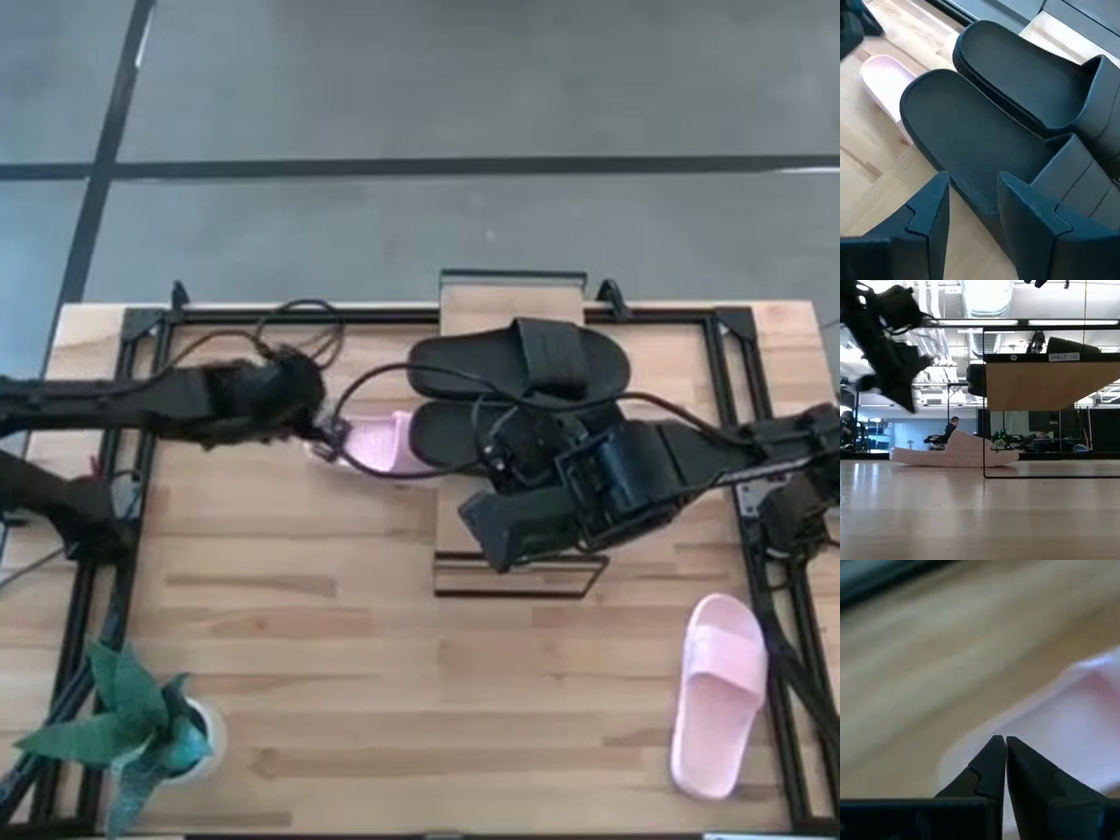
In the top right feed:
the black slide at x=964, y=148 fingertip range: 134 mm
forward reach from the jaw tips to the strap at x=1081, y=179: 80 mm
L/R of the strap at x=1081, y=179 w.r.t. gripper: right
